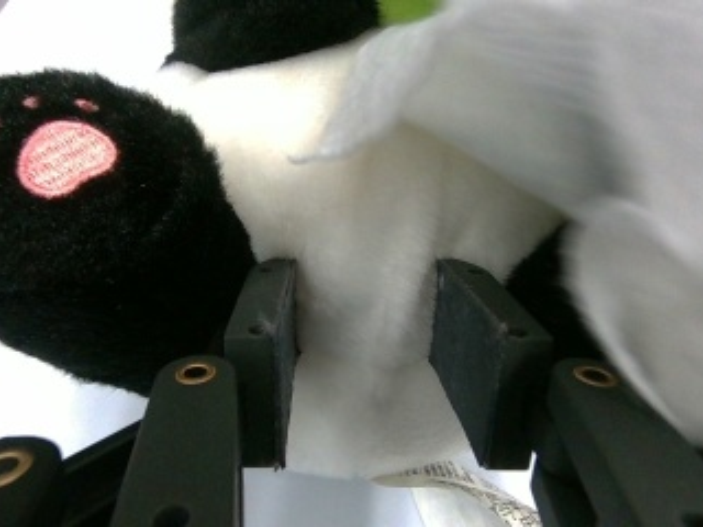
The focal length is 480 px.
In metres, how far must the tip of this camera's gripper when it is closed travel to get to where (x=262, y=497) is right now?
0.096

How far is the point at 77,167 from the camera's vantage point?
0.068 metres

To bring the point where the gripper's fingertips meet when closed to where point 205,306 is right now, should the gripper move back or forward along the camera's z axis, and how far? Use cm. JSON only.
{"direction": "back", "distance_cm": 2.5}

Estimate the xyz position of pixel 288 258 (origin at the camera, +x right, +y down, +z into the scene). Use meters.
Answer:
(-0.014, -0.001, 0.103)

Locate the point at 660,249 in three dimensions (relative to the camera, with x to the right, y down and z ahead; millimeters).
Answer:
(45, -2, 72)

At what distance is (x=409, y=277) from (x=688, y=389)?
0.048 meters

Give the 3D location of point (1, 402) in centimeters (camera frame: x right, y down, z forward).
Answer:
(-13.2, 5.3, 17.0)

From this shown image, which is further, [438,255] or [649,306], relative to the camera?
[438,255]

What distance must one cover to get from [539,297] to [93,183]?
3.31 inches

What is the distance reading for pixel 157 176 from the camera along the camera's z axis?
72mm

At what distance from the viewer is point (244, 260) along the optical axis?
0.322 ft

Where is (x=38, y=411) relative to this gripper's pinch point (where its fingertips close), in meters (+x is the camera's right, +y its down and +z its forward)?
(-0.121, 0.049, 0.057)

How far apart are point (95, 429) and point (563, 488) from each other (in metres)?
0.162

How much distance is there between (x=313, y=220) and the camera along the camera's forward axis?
0.327 ft

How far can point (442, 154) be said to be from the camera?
99 mm

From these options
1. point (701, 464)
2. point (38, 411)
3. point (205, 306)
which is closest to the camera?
point (701, 464)

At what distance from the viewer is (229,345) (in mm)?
72

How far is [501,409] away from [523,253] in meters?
0.038

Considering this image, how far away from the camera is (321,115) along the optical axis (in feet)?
0.334

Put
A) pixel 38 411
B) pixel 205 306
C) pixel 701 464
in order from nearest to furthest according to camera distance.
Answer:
pixel 701 464
pixel 205 306
pixel 38 411

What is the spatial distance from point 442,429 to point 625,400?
0.164 ft

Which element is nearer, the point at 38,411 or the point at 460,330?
the point at 460,330

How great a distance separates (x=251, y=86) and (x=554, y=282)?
0.284 ft

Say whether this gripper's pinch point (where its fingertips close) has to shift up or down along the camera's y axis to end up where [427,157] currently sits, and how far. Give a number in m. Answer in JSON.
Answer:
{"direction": "up", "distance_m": 0.028}

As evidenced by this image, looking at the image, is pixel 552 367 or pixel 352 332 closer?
pixel 552 367

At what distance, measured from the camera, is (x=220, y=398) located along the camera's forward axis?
62mm

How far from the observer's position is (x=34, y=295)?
0.064 m
